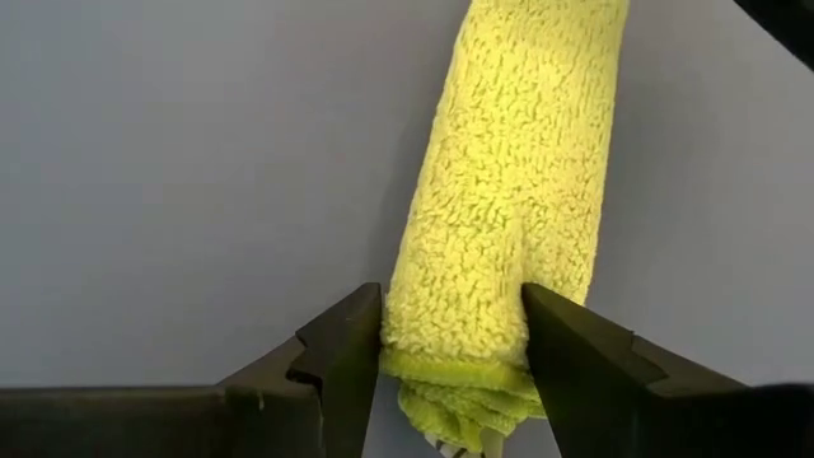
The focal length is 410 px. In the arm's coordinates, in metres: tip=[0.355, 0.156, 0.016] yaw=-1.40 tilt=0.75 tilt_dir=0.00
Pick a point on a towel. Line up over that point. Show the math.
Towel: at (509, 215)
Spot straight below the gripper: (447, 300)
Gap right in the picture ≈ 0.016 m
Gap up in the picture ≈ 0.023 m
Picture right, in the arm's axes = (cos(yaw), sin(yaw)) = (cos(-1.40), sin(-1.40)) = (0.170, -0.985)
Picture up, in the arm's axes = (-sin(yaw), cos(yaw)) = (0.985, 0.170)
Move = gap right × picture right + gap up × picture up = 0.016 × (0.170, -0.985) + 0.023 × (0.985, 0.170) = (0.025, -0.012) m
Target = tip + move = (0.355, 0.156) + (0.025, -0.012) = (0.380, 0.144) m
Distance to move = √(0.025² + (-0.012)²) = 0.028 m
Lined up already (within 0.02 m)? 0.028 ≥ 0.02, so no
